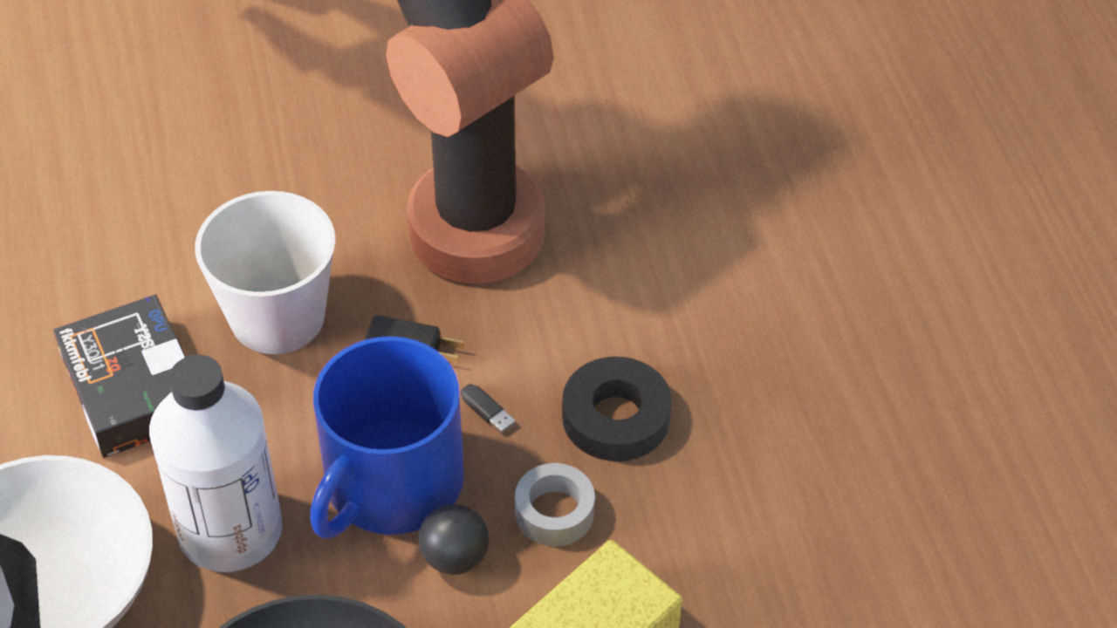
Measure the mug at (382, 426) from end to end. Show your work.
Actual span ≈ 12.2 cm
Edge pixels: (378, 338), (389, 534)
Span in the image = √((389 − 378)² + (534 − 338)²) = 196 px
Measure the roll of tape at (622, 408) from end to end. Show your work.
Actual span ≈ 6.9 cm
Edge pixels: (562, 408), (670, 408)
Span in the image = 670 − 562 = 108 px
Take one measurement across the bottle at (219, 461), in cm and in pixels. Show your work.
Actual span ≈ 6.3 cm
Edge pixels: (161, 476), (268, 449)
Span in the image = √((268 − 161)² + (476 − 449)²) = 110 px
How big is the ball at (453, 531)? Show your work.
Actual span ≈ 4.2 cm
Edge pixels: (453, 504), (453, 574)
Span in the image = 574 − 504 = 70 px
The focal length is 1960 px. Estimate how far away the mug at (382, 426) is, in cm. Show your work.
Distance = focal length × actual span ÷ span in the image = 1960 × 12.2 ÷ 196 = 122.0 cm
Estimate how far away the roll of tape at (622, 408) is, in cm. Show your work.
Distance = focal length × actual span ÷ span in the image = 1960 × 6.9 ÷ 108 = 125.2 cm
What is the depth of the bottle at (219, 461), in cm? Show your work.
Distance = focal length × actual span ÷ span in the image = 1960 × 6.3 ÷ 110 = 112.3 cm
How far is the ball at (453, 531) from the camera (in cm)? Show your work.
Distance = focal length × actual span ÷ span in the image = 1960 × 4.2 ÷ 70 = 117.6 cm
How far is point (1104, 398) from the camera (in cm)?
129.1
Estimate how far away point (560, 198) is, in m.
1.400
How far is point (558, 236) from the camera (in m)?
1.377
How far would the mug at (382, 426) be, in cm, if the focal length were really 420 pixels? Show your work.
Distance = focal length × actual span ÷ span in the image = 420 × 12.2 ÷ 196 = 26.1 cm
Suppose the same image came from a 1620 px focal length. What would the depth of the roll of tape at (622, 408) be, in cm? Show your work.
Distance = focal length × actual span ÷ span in the image = 1620 × 6.9 ÷ 108 = 103.5 cm
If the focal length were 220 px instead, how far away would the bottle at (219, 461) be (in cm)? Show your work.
Distance = focal length × actual span ÷ span in the image = 220 × 6.3 ÷ 110 = 12.6 cm
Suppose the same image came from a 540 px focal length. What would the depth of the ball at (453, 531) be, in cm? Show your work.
Distance = focal length × actual span ÷ span in the image = 540 × 4.2 ÷ 70 = 32.4 cm
